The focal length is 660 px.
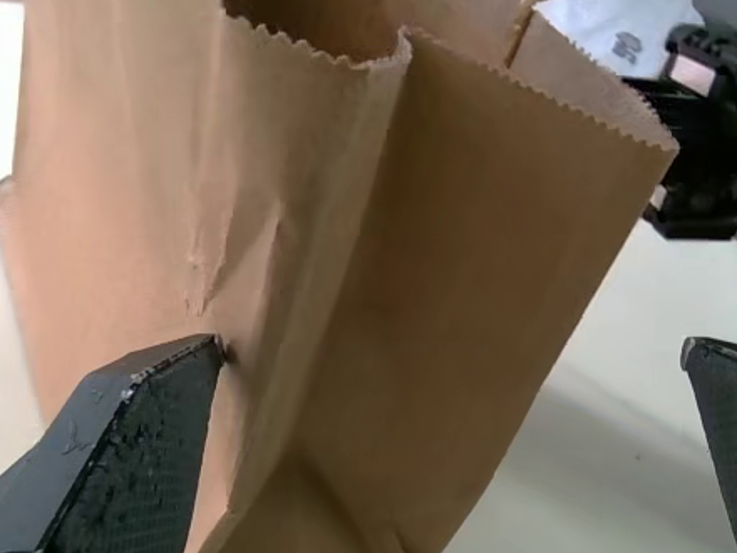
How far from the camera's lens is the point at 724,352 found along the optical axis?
0.089 metres

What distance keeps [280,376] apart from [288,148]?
0.035 meters

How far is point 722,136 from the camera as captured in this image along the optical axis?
195 mm

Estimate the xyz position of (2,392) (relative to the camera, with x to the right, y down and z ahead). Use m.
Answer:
(-0.115, 0.037, 0.207)

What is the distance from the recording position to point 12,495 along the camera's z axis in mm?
60

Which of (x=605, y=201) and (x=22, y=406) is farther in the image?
(x=22, y=406)

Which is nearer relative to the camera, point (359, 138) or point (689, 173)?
point (359, 138)

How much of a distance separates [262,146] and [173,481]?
0.148 feet

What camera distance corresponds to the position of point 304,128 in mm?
90

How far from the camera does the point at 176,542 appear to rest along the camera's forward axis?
0.258 ft

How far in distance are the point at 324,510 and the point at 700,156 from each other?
15.2 cm

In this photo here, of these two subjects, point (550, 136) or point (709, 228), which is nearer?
point (550, 136)

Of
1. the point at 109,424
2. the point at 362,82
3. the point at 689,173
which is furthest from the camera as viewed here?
the point at 689,173

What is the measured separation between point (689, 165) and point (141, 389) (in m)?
0.182

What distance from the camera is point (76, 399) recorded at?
72 mm

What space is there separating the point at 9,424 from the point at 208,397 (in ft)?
0.467

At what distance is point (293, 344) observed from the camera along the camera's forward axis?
0.100 m

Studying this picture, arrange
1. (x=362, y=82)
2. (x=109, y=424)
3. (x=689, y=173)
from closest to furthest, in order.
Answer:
1. (x=109, y=424)
2. (x=362, y=82)
3. (x=689, y=173)

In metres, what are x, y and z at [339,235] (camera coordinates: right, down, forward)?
(-0.004, -0.006, 0.092)

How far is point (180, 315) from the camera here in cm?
11.3

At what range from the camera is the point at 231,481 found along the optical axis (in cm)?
10.8

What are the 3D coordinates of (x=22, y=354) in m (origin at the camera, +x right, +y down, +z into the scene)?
(-0.116, 0.026, 0.223)

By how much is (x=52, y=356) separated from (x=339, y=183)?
152mm
